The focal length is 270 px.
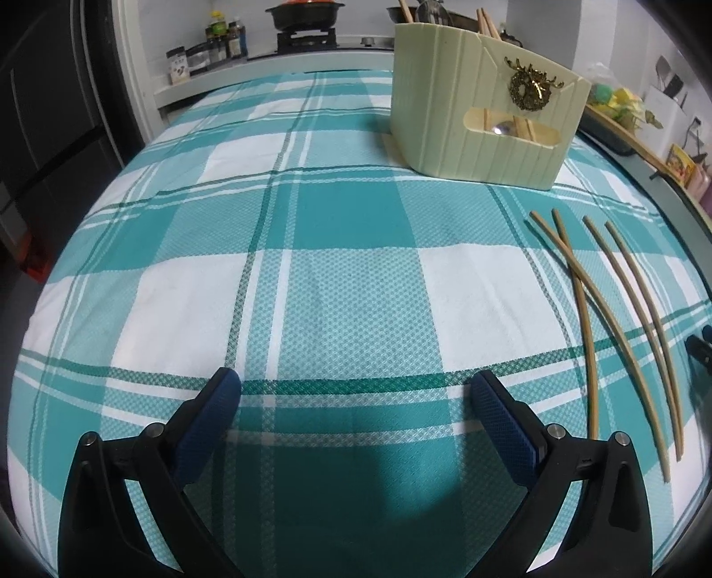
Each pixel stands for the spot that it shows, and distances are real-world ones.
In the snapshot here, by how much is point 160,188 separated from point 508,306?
0.982ft

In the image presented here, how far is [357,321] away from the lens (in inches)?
4.93

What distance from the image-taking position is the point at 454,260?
5.77 inches

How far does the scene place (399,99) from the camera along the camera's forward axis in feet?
0.635

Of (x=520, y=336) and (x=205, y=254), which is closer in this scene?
(x=520, y=336)

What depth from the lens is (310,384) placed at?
0.353ft

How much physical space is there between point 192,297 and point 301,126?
0.230 metres

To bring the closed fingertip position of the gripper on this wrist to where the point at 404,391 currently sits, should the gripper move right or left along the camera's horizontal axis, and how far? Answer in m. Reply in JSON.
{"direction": "right", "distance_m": 0.021}

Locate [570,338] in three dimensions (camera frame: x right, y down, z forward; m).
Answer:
(0.120, 0.024, 0.116)

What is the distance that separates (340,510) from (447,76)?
9.28 inches

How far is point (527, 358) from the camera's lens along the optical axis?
0.365 ft

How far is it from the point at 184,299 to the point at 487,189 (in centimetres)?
22.6

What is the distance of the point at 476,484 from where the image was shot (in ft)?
0.267

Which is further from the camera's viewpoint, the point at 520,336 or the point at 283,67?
the point at 283,67

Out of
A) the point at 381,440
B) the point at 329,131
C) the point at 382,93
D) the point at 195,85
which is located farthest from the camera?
the point at 195,85

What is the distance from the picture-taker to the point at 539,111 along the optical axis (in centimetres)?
13.5

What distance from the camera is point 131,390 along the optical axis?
3.90 inches

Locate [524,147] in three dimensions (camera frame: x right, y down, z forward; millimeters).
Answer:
(137, -118, 165)

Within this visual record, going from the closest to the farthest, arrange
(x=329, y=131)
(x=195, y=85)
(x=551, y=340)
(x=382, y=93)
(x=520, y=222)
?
(x=551, y=340) → (x=520, y=222) → (x=329, y=131) → (x=382, y=93) → (x=195, y=85)

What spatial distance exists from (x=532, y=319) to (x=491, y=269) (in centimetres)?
3.7

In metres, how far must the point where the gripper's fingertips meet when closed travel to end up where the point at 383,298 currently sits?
0.036

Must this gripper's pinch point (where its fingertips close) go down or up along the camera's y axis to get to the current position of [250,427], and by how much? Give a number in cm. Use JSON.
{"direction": "down", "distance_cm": 1.9}

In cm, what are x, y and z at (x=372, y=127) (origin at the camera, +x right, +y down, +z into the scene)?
(2.1, -18.1, 25.7)

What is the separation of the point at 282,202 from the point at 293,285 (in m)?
0.074

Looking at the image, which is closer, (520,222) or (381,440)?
(381,440)

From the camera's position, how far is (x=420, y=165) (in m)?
0.194

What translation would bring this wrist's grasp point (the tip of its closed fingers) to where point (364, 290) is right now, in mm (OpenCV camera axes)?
(6, -37, 4)
